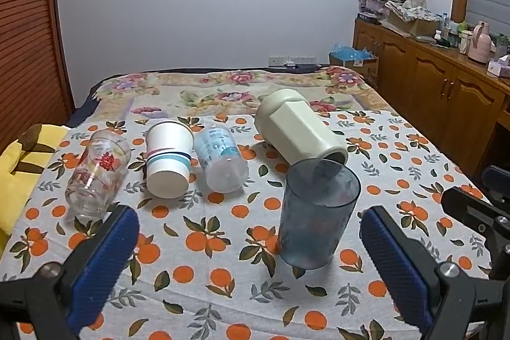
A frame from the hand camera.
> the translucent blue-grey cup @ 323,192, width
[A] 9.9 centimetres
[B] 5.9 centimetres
B
